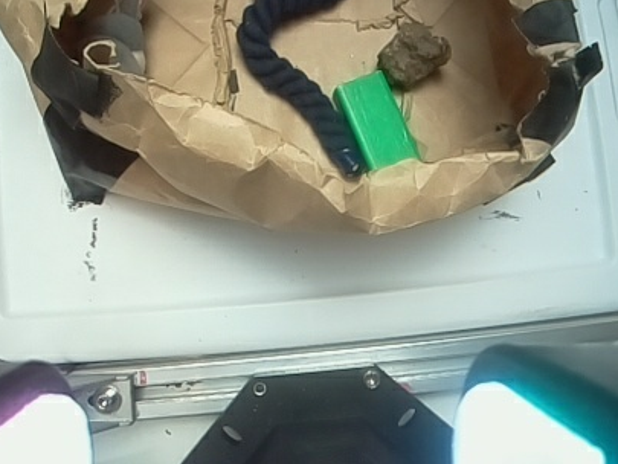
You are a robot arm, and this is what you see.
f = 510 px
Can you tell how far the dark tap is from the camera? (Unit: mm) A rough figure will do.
I can't spot any dark tap.
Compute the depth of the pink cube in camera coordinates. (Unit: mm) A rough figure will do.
There isn't a pink cube in this view.
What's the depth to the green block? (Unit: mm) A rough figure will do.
280 mm.
